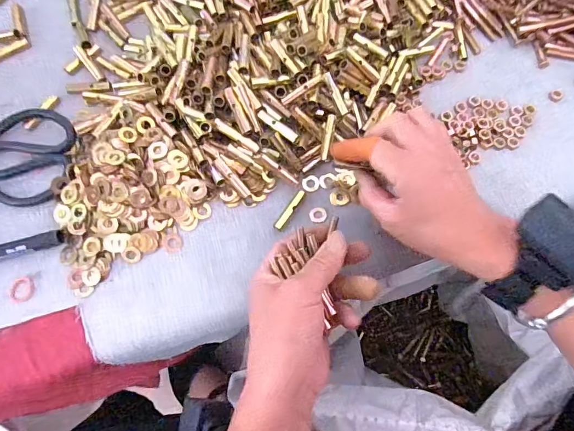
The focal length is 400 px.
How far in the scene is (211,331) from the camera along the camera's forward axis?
0.355 metres

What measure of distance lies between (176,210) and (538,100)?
1.231ft

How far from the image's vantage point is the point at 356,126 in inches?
15.39

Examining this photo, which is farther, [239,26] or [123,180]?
[239,26]

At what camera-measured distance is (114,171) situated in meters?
0.366

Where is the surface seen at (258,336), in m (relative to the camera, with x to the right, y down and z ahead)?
(-0.019, 0.083, 0.279)

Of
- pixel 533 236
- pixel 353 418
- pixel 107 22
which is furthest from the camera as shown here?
pixel 107 22

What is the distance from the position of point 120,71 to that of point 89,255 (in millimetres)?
190

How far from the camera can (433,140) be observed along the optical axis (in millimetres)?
308

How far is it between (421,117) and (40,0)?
42.7 cm

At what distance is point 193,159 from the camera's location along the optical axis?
36.9 centimetres

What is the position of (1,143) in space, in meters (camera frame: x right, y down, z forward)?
(-0.265, -0.067, 0.400)

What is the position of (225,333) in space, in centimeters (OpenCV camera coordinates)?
(-5.2, 10.3, 35.7)

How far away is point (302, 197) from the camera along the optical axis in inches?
14.96

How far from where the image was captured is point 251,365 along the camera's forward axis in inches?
10.91

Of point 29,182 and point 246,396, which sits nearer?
point 246,396

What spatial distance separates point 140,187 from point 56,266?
10.0cm

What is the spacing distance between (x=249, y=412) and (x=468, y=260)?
185 millimetres

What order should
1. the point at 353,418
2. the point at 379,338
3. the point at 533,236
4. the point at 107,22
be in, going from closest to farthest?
the point at 533,236, the point at 353,418, the point at 107,22, the point at 379,338

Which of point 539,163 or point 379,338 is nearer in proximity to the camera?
point 539,163

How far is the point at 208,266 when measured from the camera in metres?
0.363

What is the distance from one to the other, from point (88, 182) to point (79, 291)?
94mm

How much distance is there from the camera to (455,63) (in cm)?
41.5
